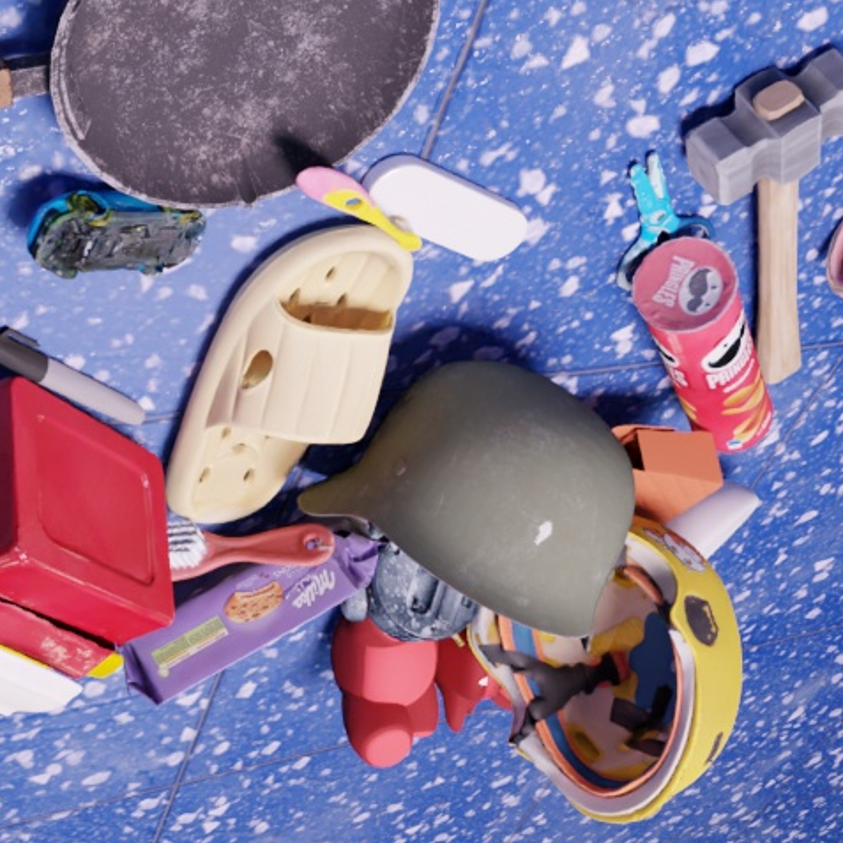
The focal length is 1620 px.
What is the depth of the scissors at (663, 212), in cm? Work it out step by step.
Edge pixels: (619, 284), (707, 221)
Actual size across the view ~ 7.4 cm
Size in pixels = sqrt((707 - 619)**2 + (284 - 221)**2) = 108 px
Depth = focal length * actual size / size in pixels = 1620 * 7.4 / 108 = 111.0 cm
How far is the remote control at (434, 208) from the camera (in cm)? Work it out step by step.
Edge pixels: (366, 171), (520, 244)
Actual size across the view ~ 10.5 cm
Size in pixels = sqrt((520 - 366)**2 + (244 - 171)**2) = 170 px
Depth = focal length * actual size / size in pixels = 1620 * 10.5 / 170 = 100.1 cm
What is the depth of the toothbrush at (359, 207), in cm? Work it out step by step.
Edge pixels: (297, 174), (421, 241)
Actual size across the view ~ 8.0 cm
Size in pixels = sqrt((421 - 297)**2 + (241 - 174)**2) = 141 px
Depth = focal length * actual size / size in pixels = 1620 * 8.0 / 141 = 91.9 cm
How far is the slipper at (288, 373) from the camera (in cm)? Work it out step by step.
Edge pixels: (334, 226), (236, 520)
Actual size across the view ~ 19.7 cm
Size in pixels = sqrt((334 - 236)**2 + (520 - 226)**2) = 310 px
Depth = focal length * actual size / size in pixels = 1620 * 19.7 / 310 = 102.9 cm
